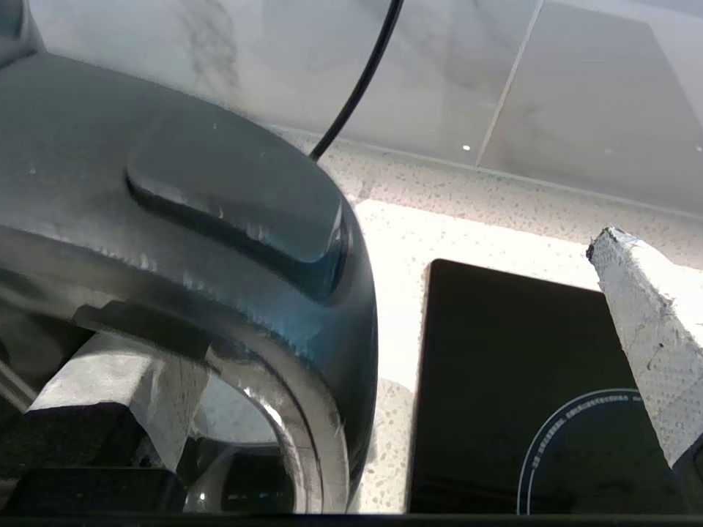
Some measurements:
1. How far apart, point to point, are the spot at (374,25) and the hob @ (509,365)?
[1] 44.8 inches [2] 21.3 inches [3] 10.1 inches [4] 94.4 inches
3
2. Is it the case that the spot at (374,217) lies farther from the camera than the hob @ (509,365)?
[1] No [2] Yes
2
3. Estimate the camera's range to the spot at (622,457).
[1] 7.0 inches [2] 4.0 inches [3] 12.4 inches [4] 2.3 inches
3
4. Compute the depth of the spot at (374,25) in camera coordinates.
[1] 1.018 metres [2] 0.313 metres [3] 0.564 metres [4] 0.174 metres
2
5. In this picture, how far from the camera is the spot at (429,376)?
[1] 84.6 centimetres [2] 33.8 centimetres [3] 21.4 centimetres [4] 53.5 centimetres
2
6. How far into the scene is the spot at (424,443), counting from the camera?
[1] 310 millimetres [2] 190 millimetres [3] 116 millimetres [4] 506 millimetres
1
